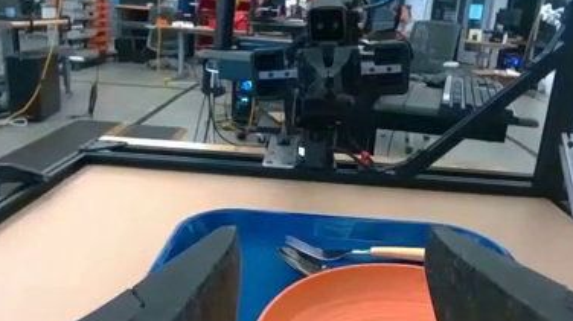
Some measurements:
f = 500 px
extra camera distance the surface at column 400, row 207 compared to the surface at column 163, row 292 ... 65.9 cm
camera depth of the surface at column 133, row 250 ... 56.1 cm
nearer item, the surface at column 72, row 270 vs the surface at column 76, row 200 ... the surface at column 72, row 270
the surface at column 279, row 190 or the surface at column 95, row 245 nearer camera ... the surface at column 95, row 245
the surface at column 279, row 190 → the surface at column 163, row 292 length ... 69.9 cm
dist the surface at column 72, row 270 to the surface at column 95, row 245 ... 5.3 cm
